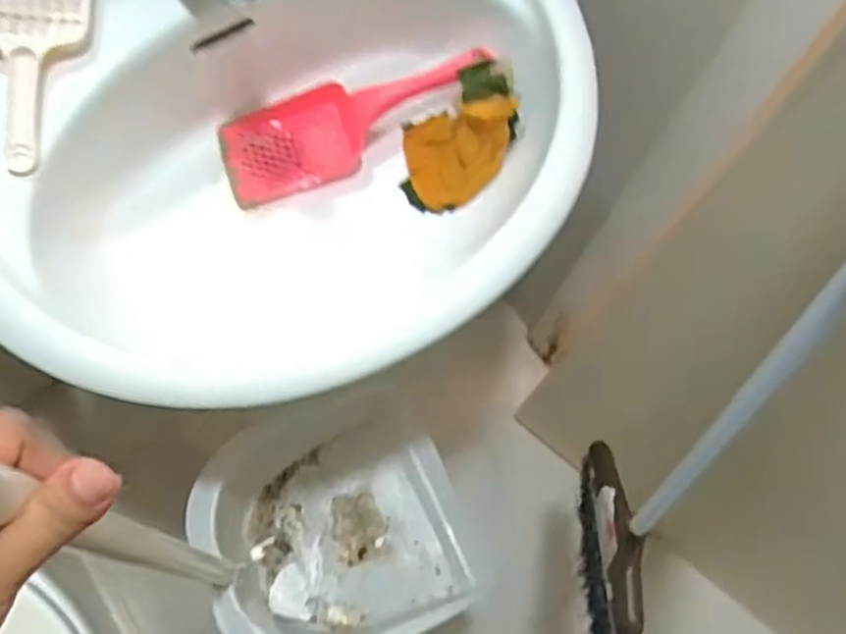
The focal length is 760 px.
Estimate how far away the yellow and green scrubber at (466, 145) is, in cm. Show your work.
Edge pixels: (400, 188), (511, 81)
Physical size: about 13.7 cm
Size in the image = sqrt((511 - 400)^2 + (188 - 81)^2) = 154 px
Depth = focal length * physical size / size in the image = 760 * 13.7 / 154 = 67.6 cm
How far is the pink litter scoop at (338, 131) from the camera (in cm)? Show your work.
Edge pixels: (220, 147), (493, 57)
Physical size: about 26.7 cm
Size in the image = sqrt((493 - 220)^2 + (147 - 57)^2) = 287 px
Depth = focal length * physical size / size in the image = 760 * 26.7 / 287 = 70.7 cm
